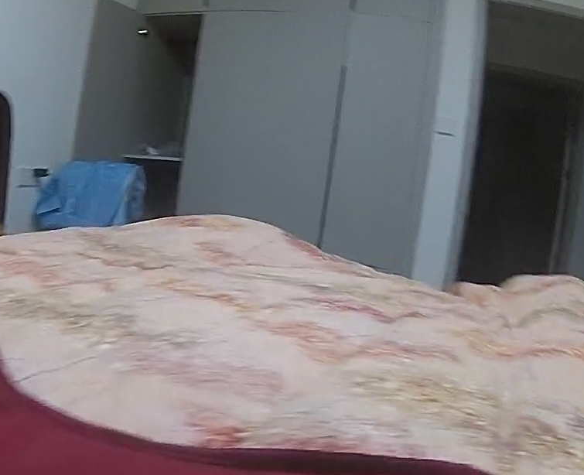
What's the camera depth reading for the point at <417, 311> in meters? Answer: Somewhere near 1.04 m.
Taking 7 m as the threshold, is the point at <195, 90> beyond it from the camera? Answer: No.
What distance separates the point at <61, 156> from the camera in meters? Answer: Approximately 2.82 m.
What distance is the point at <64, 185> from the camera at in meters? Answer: Roughly 2.71 m.
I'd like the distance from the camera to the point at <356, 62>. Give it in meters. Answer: It's roughly 2.91 m from the lens.
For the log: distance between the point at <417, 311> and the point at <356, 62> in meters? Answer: Best guess: 2.14 m.
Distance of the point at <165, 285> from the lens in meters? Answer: 1.00 m or so.
